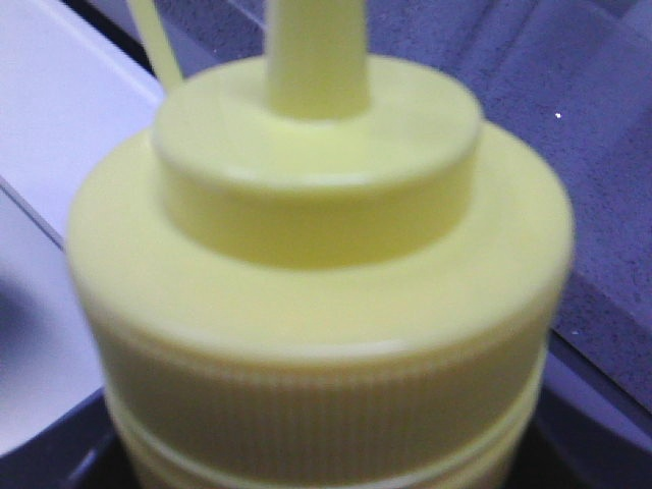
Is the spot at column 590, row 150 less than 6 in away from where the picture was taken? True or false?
False

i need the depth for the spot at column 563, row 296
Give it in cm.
28.0 cm

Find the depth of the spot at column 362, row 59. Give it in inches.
2.4 in

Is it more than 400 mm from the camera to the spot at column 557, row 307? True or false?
False

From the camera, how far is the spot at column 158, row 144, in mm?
62 mm

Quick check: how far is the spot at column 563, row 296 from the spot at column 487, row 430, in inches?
9.7 in

